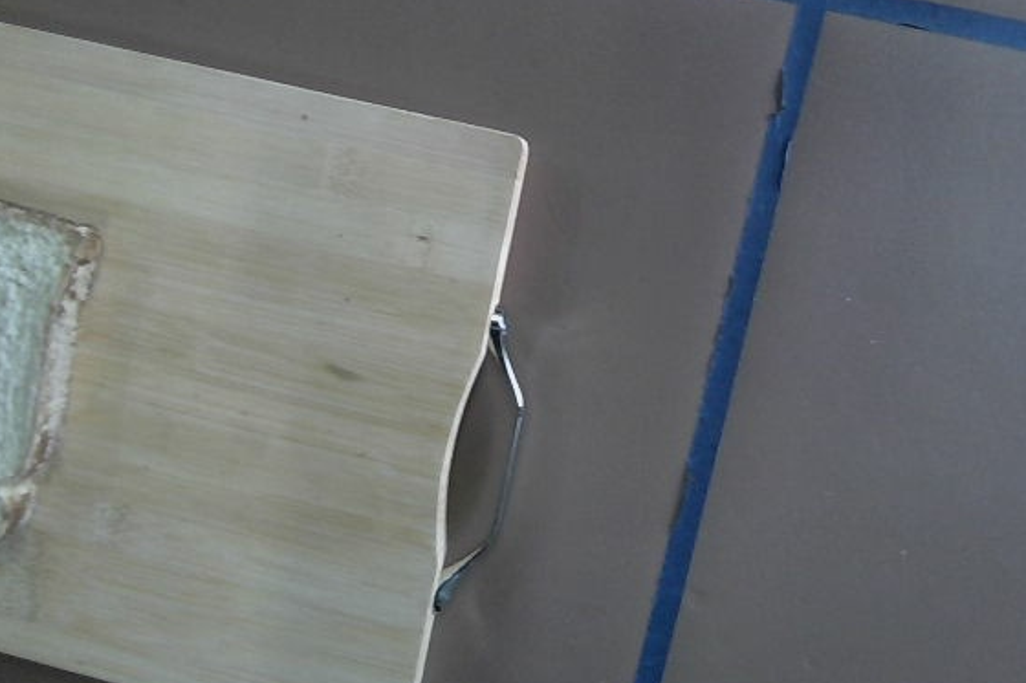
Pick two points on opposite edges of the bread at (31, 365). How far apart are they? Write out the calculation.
Physical size ≈ 11.7 cm
Endpoints: (31, 211), (31, 513)
Apparent size = 513 - 211 = 302 px
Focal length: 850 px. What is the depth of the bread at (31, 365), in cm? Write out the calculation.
Distance from the camera = focal length × physical size / apparent size = 850 × 11.7 / 302 = 32.9 cm
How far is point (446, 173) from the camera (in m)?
0.31
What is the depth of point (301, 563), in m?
0.32
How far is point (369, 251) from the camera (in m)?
0.31
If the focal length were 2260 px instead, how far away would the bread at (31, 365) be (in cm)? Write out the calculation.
Distance from the camera = focal length × physical size / apparent size = 2260 × 11.7 / 302 = 87.6 cm
